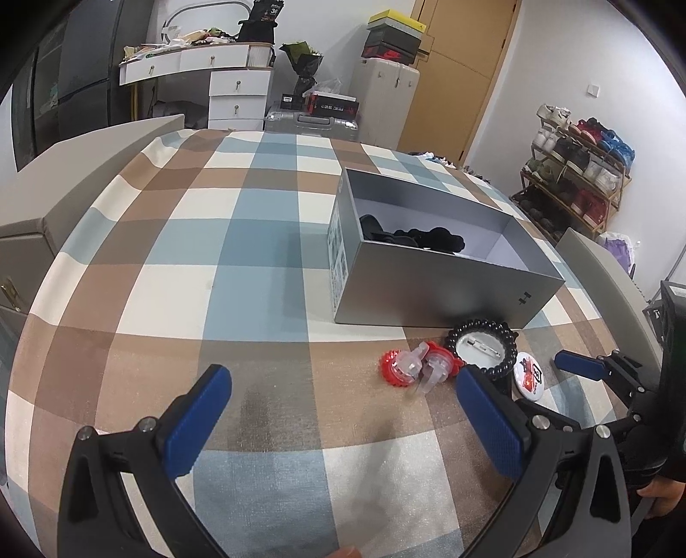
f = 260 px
checking depth order, the white dresser @ (239, 83) or the checked cloth @ (257, 257) nearer the camera?
(1) the checked cloth
(2) the white dresser
1

depth of the spot at (461, 136)
(1) 189.0 cm
(2) 90.2 cm
1

Roughly how much farther back than the spot at (487, 221) is the spot at (554, 191)?
(1) 84.7 cm
(2) 142.7 cm
(3) 240.2 cm
(4) 50.3 cm
1

How far back from the lens is the spot at (507, 381)?
(1) 14.3 cm
(2) 6.6 cm
(3) 31.3 cm
1

How far apart, point to point, are the checked cloth @ (257, 257) and the white dresser @ (239, 83)?
(1) 67.9 cm
(2) 146.5 cm
(3) 315.9 cm
2

How far from the camera would you say the spot at (352, 268) is?
(1) 13.3 cm
(2) 21.9 cm
1

I want to know how far the spot at (202, 125) is from the camera.
(1) 41.0 cm
(2) 125.2 cm
(3) 218.8 cm
(4) 71.6 cm
2

